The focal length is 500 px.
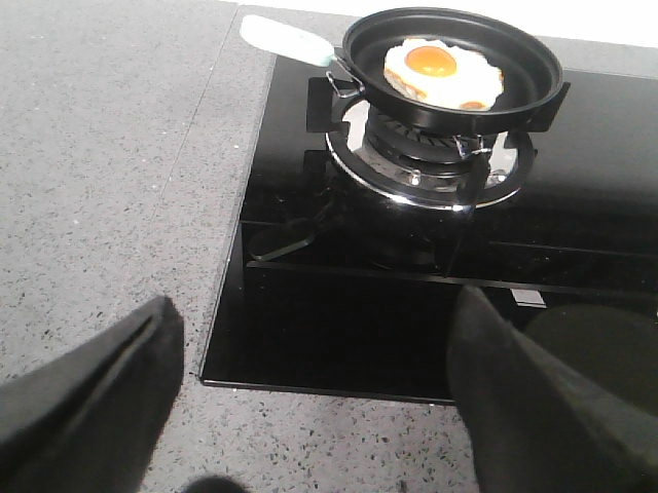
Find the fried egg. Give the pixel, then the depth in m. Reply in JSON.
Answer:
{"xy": [442, 74], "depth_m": 0.385}

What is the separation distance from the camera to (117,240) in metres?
0.34

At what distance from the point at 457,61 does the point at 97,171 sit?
29.3 cm

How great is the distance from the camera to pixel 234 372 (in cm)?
27.8

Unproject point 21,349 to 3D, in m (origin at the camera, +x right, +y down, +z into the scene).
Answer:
(-0.170, 0.070, 0.280)

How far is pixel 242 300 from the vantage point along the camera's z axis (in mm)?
313

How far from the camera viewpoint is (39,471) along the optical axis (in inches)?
2.55

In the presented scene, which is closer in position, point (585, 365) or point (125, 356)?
point (125, 356)

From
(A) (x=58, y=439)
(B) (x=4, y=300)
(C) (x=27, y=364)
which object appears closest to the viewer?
(A) (x=58, y=439)

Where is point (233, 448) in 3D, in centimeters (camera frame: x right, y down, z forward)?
(-4.8, 11.2, 25.2)

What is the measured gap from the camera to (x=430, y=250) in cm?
35.5

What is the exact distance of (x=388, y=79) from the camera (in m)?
0.39

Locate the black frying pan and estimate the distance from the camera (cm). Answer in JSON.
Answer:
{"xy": [524, 64], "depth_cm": 40.9}

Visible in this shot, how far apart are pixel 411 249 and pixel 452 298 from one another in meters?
0.05

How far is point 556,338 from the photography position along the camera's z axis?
0.30 meters

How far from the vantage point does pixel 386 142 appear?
0.40 metres

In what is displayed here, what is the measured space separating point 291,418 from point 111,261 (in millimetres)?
157

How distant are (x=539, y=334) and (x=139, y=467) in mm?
261
